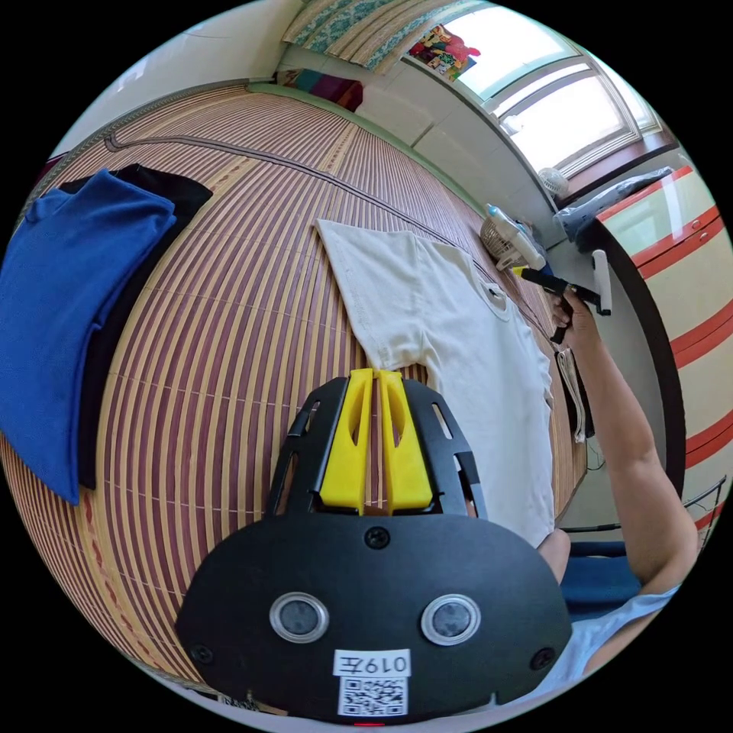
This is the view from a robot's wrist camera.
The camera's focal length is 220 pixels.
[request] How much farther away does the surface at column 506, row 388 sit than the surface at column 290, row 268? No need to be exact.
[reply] 167mm.
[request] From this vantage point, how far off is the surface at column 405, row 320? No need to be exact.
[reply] 246mm.
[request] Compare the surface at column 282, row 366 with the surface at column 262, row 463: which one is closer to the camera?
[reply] The surface at column 262, row 463.
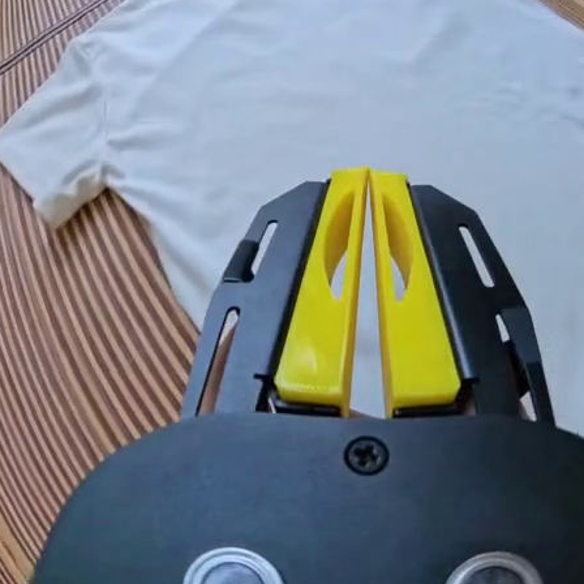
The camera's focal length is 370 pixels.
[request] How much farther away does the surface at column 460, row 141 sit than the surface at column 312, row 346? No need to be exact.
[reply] 202mm.
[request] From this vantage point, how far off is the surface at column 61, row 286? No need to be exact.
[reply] 286mm.
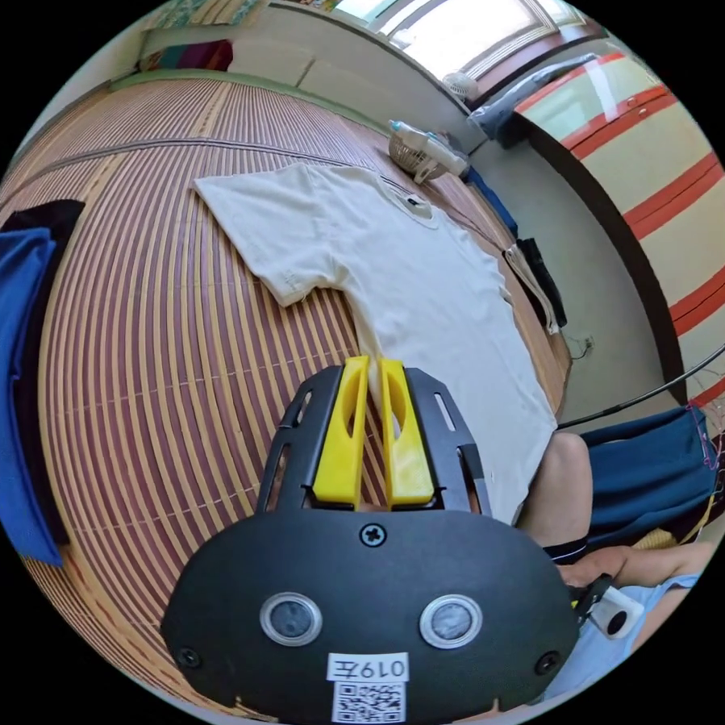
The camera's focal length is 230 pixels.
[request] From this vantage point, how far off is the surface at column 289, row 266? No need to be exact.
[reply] 192mm.
